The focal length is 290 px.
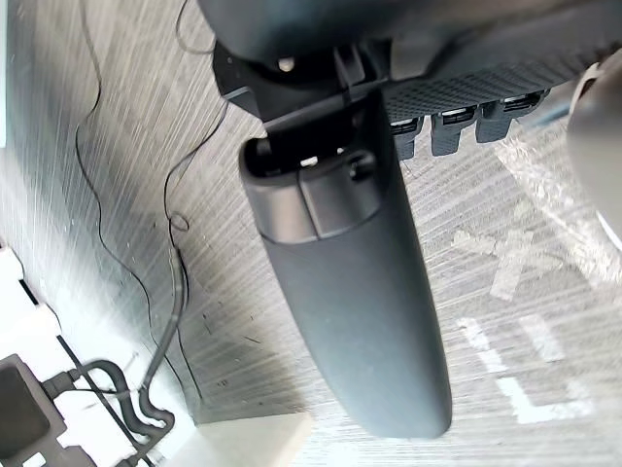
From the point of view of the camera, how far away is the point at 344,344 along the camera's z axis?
0.209 feet

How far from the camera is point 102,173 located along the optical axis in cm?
95.8

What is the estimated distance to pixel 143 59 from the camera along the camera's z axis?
0.770m

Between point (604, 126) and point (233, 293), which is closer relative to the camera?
point (604, 126)

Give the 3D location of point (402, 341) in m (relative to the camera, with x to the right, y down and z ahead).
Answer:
(0.018, 0.022, 0.062)

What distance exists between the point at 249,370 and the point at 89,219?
0.786m

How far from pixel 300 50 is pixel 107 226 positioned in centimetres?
123.2

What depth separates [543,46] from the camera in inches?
2.29

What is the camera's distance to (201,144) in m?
0.790

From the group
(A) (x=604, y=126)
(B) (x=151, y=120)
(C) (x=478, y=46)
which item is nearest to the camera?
(C) (x=478, y=46)

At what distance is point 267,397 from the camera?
1.042 meters

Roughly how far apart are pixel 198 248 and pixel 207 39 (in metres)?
0.564

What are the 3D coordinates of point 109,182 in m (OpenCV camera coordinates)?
(-0.682, -0.178, 0.959)

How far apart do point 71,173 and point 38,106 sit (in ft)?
0.773

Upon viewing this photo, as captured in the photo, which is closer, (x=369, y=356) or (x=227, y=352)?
(x=369, y=356)

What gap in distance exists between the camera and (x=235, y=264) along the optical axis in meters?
0.888

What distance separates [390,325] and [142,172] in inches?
40.40

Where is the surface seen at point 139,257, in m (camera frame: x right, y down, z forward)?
(-0.626, 0.072, 1.031)

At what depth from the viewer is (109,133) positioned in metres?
0.893

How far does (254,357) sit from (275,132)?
1.056m

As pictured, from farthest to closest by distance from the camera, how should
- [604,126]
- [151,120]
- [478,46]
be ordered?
[151,120] > [604,126] > [478,46]

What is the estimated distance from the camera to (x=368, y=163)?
0.165ft

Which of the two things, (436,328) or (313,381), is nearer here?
(436,328)
